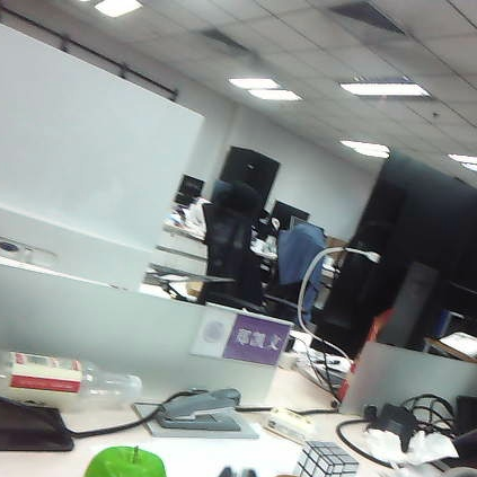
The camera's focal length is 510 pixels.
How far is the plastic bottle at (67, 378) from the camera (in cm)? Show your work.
True size ~ 6.2 cm
Endpoints: (63, 408), (70, 359)
Size in pixels = sqrt((70 - 63)**2 + (408 - 359)**2) = 49 px
Distance from the camera = focal length * true size / size in pixels = 510 * 6.2 / 49 = 64.5 cm
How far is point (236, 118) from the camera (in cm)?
691.6
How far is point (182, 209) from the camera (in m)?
4.87
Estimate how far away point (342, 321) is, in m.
1.24
